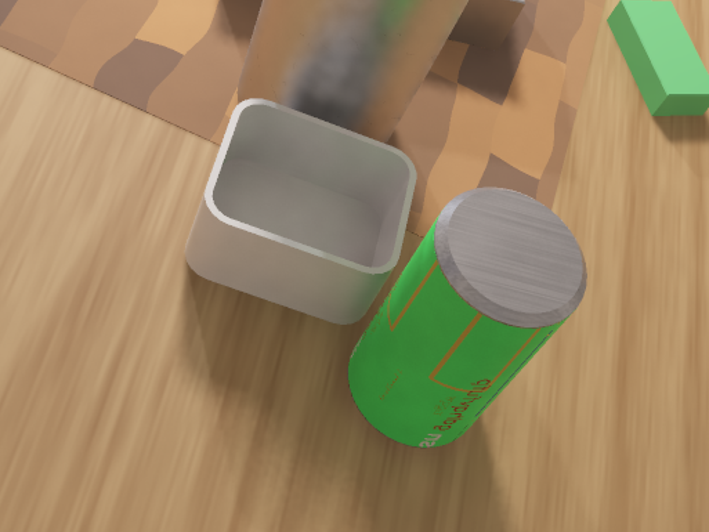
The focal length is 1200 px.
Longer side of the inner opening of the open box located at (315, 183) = 0.086 metres
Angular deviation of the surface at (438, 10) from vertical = 1°
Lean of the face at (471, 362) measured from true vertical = 0°
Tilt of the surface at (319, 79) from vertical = 1°
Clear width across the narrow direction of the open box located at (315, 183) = 0.071 metres
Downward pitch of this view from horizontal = 53°
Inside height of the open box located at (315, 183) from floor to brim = 0.043 metres
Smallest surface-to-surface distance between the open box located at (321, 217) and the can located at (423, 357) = 0.008 metres
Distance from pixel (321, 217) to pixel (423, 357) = 0.133 metres
